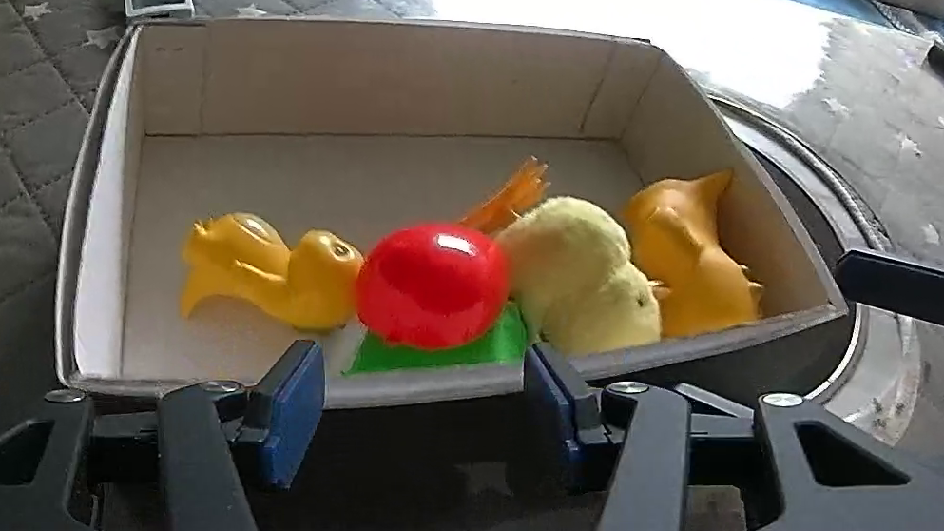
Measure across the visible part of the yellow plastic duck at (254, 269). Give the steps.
Actual size ≈ 6.6 cm
Endpoints: (184, 261), (356, 282)
Apparent size = sqrt((356 - 184)^2 + (282 - 261)^2) = 173 px
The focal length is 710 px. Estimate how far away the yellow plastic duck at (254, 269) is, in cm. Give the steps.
Distance from the camera = focal length * actual size / apparent size = 710 * 6.6 / 173 = 27.1 cm
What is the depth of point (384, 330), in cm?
24.2
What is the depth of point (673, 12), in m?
0.566
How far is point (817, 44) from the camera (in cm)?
58.1
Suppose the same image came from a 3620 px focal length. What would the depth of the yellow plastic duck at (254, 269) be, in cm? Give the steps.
Distance from the camera = focal length * actual size / apparent size = 3620 * 6.6 / 173 = 138.1 cm
